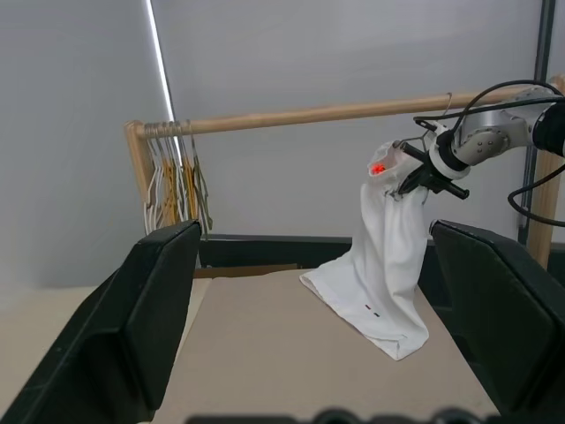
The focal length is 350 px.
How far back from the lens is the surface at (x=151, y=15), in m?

approx. 1.180 m

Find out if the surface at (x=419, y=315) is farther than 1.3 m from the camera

nope

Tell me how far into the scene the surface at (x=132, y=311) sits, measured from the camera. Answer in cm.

approx. 6.3 cm

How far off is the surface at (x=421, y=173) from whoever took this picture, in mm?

approx. 492 mm

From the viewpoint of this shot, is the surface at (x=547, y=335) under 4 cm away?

nope

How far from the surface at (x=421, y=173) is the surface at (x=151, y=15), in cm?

approx. 111.7 cm

